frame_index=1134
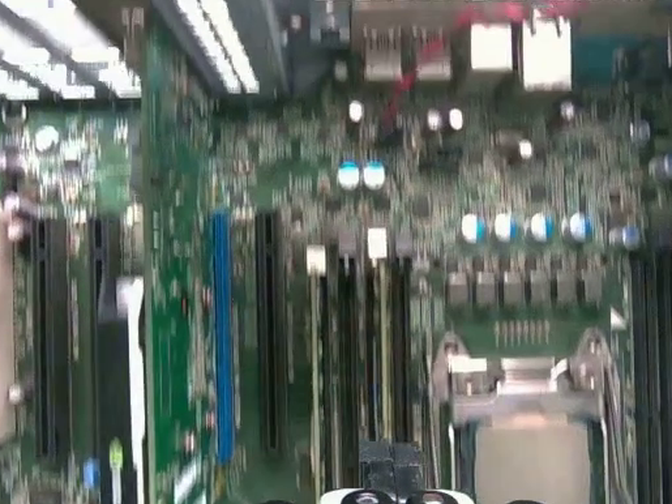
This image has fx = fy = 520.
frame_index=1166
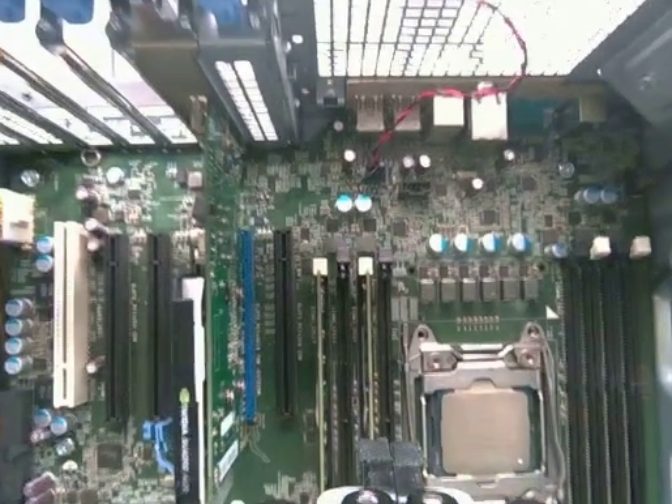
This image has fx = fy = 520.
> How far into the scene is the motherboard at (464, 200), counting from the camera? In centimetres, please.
26.2 centimeters
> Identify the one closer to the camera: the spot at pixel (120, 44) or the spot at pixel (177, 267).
The spot at pixel (120, 44)
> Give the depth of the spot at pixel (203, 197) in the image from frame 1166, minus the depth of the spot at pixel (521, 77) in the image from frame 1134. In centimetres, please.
2.6 centimeters
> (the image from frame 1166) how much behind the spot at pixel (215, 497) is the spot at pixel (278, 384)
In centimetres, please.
5.5 centimeters
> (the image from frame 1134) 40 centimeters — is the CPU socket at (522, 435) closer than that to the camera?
Yes
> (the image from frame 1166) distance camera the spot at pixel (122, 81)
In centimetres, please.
18.8 centimeters
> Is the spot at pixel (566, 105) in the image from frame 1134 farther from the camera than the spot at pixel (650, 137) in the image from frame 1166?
No
